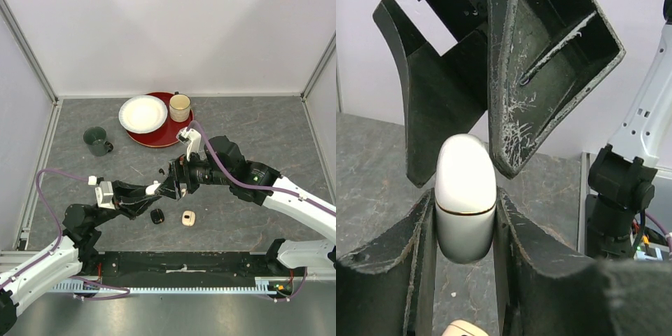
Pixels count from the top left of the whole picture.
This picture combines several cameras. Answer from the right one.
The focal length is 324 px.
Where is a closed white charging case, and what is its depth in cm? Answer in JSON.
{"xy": [464, 200], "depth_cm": 11.1}
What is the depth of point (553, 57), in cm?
14.2
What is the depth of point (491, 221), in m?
0.12
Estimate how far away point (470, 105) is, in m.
0.23
